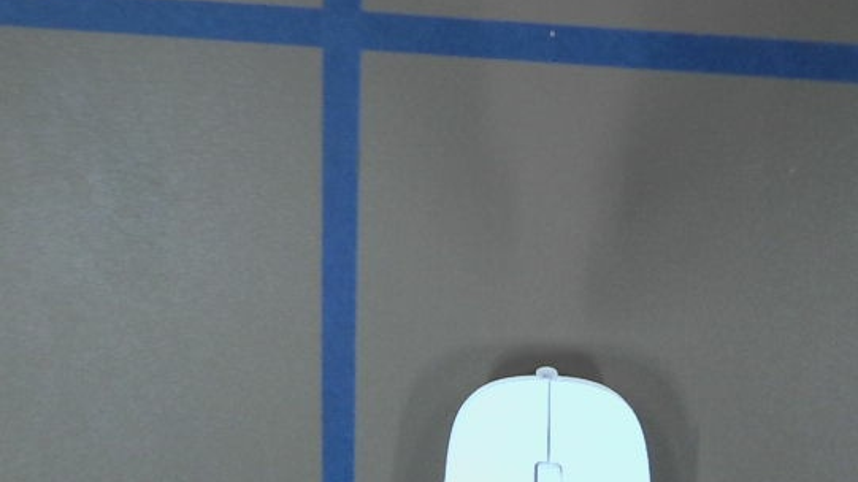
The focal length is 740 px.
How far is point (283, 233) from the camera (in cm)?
21.4
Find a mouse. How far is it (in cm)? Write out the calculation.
Position in the image: (547, 454)
Endpoints: (448, 451), (646, 451)
Apparent size = 646 − 448 = 198 px
Physical size ≈ 5.5 cm
Depth = focal length × physical size / apparent size = 740 × 5.5 / 198 = 20.6 cm
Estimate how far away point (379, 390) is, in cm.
22.6
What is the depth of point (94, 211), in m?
0.214
